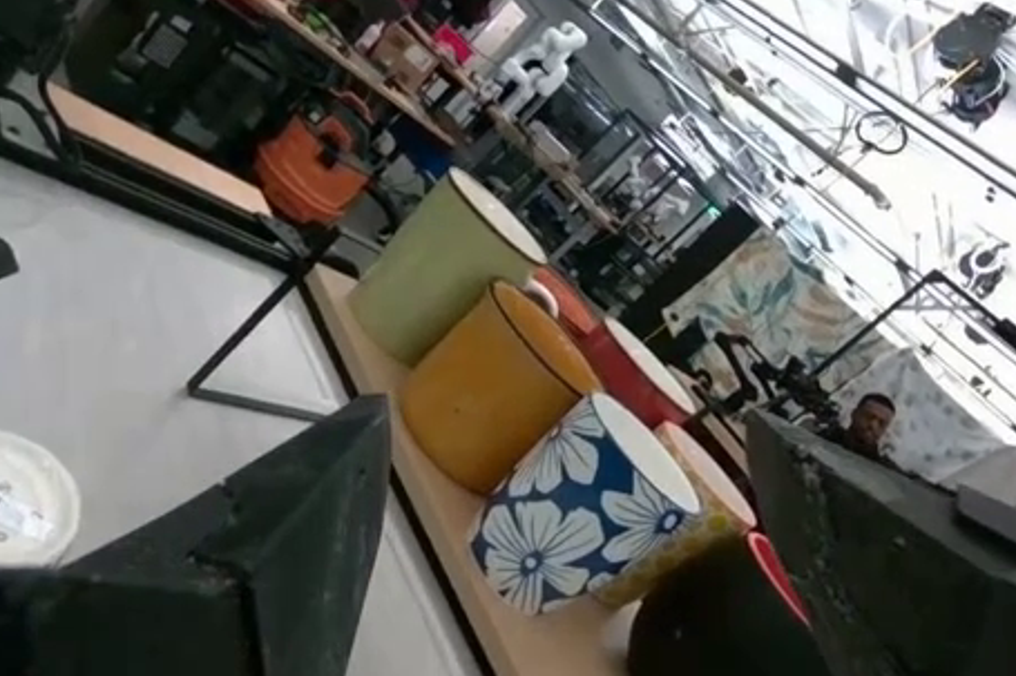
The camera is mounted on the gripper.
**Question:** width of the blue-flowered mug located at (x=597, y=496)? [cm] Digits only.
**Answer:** 7.2

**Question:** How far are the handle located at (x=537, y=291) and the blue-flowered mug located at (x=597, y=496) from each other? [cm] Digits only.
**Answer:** 18.3

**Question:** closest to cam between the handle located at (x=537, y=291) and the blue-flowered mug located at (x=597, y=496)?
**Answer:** blue-flowered mug

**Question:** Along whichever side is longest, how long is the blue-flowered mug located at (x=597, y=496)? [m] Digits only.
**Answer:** 0.114

